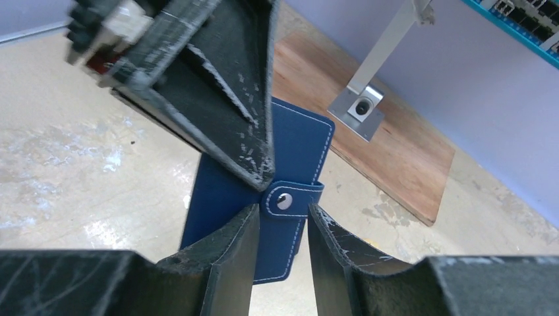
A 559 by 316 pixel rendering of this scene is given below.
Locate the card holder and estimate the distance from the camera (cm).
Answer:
(299, 141), 16.0 cm

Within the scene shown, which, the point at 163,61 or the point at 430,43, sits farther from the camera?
the point at 430,43

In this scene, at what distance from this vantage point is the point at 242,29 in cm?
12.0

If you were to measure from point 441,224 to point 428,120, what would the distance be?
0.893 ft

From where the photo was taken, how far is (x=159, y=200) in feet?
1.178

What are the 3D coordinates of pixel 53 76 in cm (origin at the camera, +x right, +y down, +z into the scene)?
(-32.3, -11.9, 39.4)

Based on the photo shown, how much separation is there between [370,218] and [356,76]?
0.246 meters

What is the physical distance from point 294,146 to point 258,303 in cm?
25.4

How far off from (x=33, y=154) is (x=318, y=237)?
1.288ft

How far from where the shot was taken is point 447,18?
0.539 meters

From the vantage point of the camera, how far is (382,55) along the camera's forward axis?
0.454m

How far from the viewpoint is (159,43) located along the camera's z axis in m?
0.087

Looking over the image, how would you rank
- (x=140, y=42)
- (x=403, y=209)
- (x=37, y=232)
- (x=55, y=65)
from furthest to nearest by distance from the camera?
(x=403, y=209)
(x=55, y=65)
(x=37, y=232)
(x=140, y=42)

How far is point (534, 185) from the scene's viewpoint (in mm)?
623

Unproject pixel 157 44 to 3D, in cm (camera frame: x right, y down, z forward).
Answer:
(-3.9, -3.6, 8.7)

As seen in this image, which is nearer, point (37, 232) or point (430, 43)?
point (37, 232)

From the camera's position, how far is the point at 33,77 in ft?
1.258

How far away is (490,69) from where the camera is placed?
0.547m
